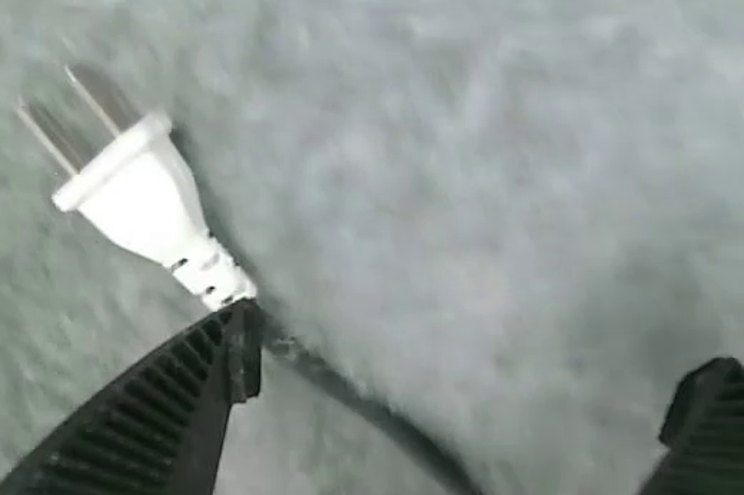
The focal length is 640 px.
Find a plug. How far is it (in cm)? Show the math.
Location: (135, 189)
Edges: (87, 219), (188, 167)
Span in the image = √((188 - 87)² + (219 - 167)²) = 114 px
Real span ≈ 2.1 cm
Distance = focal length · real span / span in the image = 640 · 2.1 / 114 = 11.8 cm
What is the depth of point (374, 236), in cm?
12.3
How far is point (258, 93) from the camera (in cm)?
11.7
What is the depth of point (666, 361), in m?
0.122
